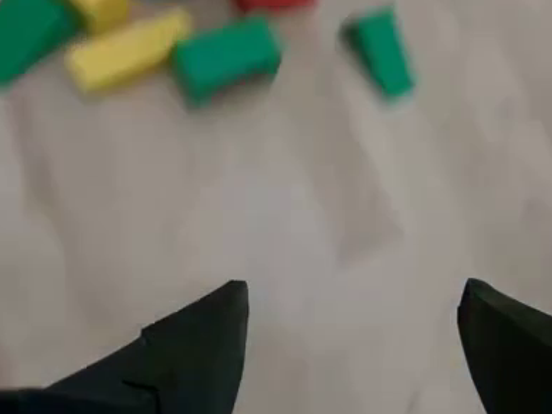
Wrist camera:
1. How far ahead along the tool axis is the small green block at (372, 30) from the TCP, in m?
0.234
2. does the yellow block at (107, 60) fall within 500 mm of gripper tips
Yes.
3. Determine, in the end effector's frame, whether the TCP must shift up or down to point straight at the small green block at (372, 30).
up
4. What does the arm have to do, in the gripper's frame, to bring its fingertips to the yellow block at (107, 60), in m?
0.132 to the left / 0.048 up / 0.182 forward
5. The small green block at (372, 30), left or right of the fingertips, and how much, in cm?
2.5 to the right
